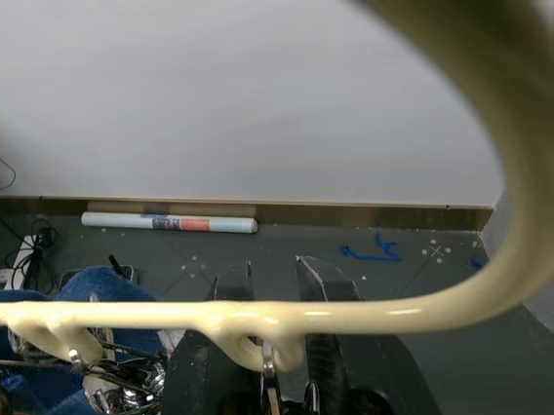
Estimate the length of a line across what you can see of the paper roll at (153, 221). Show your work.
True size ≈ 61.0 cm
Endpoints: (81, 219), (257, 226)
Size in the image = sqrt((257 - 81)^2 + (226 - 219)^2) = 176 px
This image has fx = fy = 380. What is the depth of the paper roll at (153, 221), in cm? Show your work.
Depth = focal length * true size / size in the image = 380 * 61.0 / 176 = 131.7 cm
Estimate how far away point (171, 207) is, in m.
1.259
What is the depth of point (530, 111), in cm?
8.3
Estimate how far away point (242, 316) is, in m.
0.063
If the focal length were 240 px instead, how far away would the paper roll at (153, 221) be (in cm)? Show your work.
Depth = focal length * true size / size in the image = 240 * 61.0 / 176 = 83.2 cm
